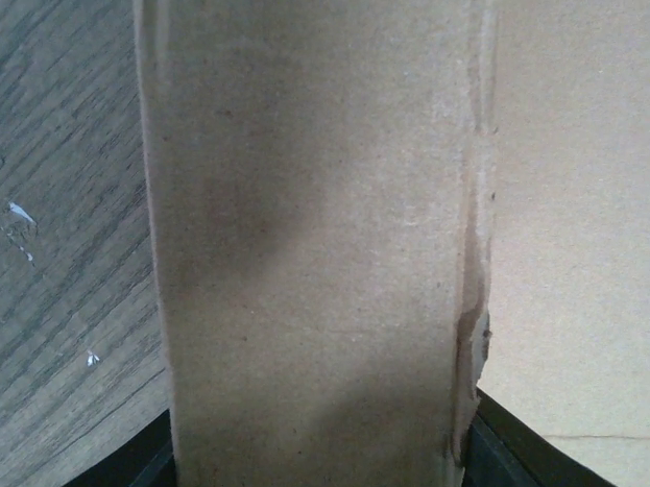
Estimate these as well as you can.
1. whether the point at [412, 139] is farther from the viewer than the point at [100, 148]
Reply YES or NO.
NO
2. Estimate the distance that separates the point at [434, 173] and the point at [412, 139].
0.6 centimetres
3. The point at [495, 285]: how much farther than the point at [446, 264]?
8.5 centimetres
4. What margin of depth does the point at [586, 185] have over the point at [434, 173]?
7.9 centimetres
